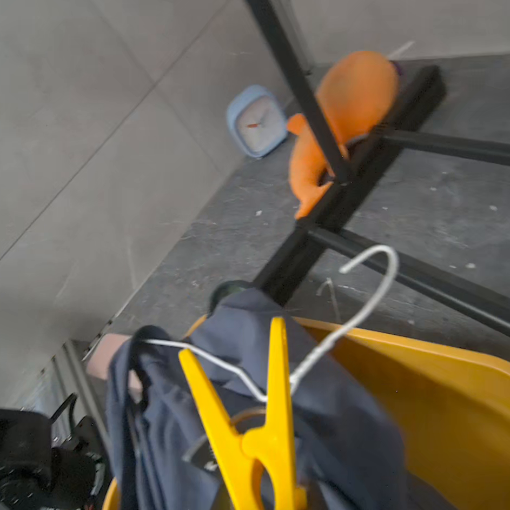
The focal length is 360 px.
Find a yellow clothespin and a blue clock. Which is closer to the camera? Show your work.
Yellow clothespin: pixel (260, 449), depth ≈ 8.8 cm
Blue clock: pixel (257, 120), depth ≈ 62.1 cm
Comparison: 8.8 < 62.1
Answer: yellow clothespin
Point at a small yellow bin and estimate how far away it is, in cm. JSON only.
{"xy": [487, 438], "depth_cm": 27.7}
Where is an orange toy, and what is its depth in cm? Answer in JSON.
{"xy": [357, 89], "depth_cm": 47.9}
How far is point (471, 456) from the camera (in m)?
0.279
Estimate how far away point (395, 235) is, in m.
0.424
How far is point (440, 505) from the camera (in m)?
0.215
